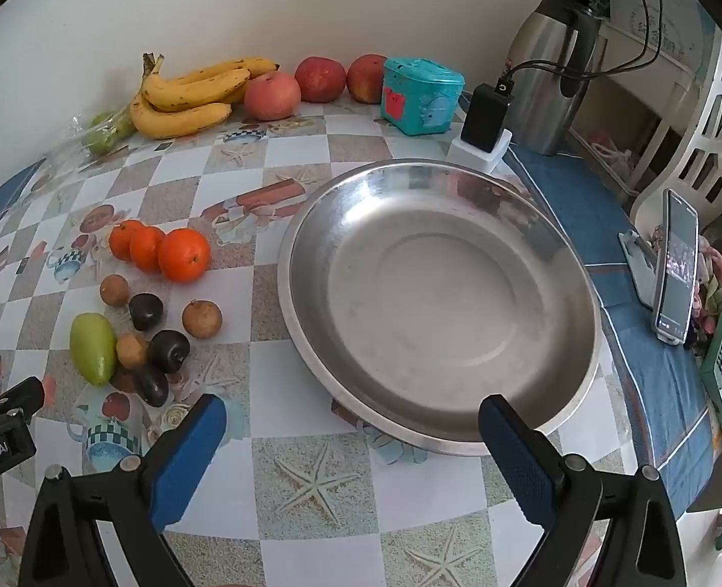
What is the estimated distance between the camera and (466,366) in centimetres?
19.1

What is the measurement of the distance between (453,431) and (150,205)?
32.3 cm

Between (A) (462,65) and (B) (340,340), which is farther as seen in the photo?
(A) (462,65)

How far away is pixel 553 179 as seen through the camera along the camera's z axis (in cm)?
33.6

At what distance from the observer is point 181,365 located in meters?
0.167

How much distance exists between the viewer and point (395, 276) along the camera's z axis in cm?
22.4

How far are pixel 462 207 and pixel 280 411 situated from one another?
0.734 ft

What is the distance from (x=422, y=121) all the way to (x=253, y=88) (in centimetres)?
20.8

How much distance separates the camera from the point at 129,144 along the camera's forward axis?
1.060 ft

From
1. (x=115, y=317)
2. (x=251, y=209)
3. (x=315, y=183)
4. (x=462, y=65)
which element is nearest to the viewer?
(x=115, y=317)

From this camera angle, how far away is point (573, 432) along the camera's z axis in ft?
0.548

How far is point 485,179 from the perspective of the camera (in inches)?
9.87

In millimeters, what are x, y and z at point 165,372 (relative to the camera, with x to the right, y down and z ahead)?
(-120, 47, 159)

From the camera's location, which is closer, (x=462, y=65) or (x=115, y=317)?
(x=115, y=317)

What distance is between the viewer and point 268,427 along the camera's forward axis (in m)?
0.160

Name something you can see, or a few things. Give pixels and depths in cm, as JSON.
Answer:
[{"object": "wide steel dish", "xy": [443, 296], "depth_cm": 21.9}, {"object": "green mango", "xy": [93, 349], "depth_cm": 14.1}, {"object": "checkered counter", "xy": [301, 473], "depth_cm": 14.8}, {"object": "teal box", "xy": [420, 96], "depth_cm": 29.1}]

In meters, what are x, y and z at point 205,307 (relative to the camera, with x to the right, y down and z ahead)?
(-0.095, 0.008, 0.174)

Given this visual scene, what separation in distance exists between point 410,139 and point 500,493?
0.359 meters
